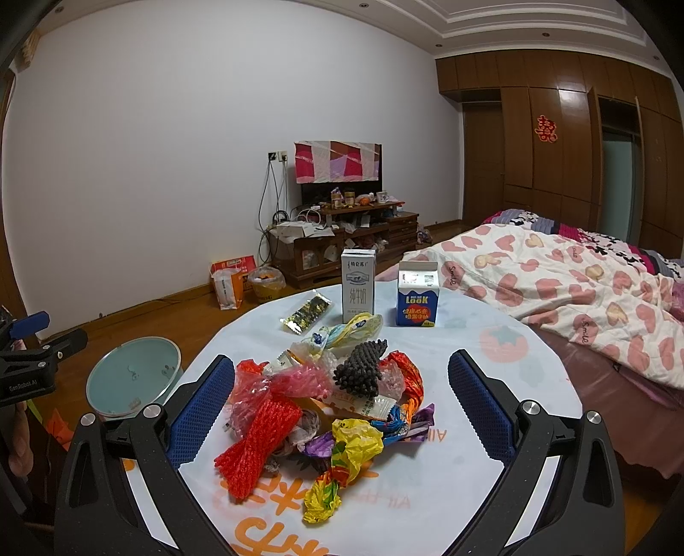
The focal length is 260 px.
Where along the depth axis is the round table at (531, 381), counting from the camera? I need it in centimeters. 28.3 cm
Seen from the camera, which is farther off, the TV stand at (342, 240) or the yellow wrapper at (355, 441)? The TV stand
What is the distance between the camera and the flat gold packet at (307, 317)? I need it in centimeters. 47.4 cm
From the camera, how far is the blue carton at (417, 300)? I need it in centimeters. 44.2 cm
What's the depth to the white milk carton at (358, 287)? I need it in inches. 17.7 in
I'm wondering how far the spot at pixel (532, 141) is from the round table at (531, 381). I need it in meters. 3.411 m
